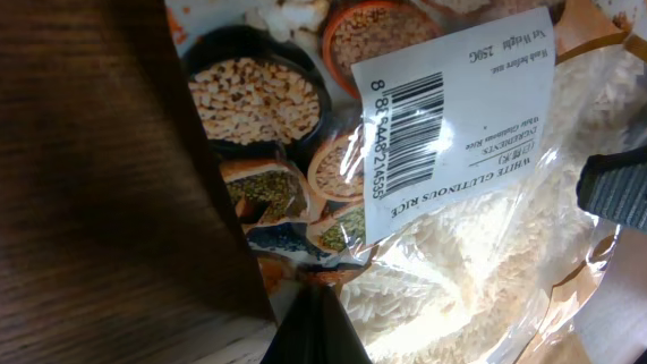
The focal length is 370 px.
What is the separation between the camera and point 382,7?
66 millimetres

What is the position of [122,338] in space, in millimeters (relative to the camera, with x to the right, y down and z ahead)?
(-40, 31, 72)

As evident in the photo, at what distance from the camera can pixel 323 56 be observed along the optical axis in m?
0.066

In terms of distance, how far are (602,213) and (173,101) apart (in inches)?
4.87

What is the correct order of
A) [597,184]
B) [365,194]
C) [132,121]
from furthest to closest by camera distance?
1. [597,184]
2. [365,194]
3. [132,121]

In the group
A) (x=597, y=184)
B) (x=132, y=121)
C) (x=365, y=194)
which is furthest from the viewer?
(x=597, y=184)

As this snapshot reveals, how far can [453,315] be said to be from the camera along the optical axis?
13.5 centimetres

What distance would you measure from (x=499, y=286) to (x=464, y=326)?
20 millimetres

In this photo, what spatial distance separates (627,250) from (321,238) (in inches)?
11.59

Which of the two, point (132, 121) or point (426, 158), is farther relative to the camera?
point (426, 158)

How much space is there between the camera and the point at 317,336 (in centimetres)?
7.6

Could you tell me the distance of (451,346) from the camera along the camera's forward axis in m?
0.143

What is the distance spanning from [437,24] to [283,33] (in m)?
0.031

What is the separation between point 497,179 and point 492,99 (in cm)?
2.7

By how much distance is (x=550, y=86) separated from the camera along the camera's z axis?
90 millimetres

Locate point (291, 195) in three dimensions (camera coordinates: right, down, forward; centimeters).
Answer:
(-0.7, 0.3, 7.8)

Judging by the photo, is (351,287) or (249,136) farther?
(351,287)

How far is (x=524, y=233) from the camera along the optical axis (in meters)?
0.134

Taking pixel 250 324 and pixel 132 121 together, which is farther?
pixel 250 324

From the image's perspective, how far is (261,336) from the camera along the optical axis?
9.3 cm

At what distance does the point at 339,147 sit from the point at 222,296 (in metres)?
0.042

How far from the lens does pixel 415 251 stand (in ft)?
0.351

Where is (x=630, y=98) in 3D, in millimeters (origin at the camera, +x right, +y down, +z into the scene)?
(100, -27, 119)
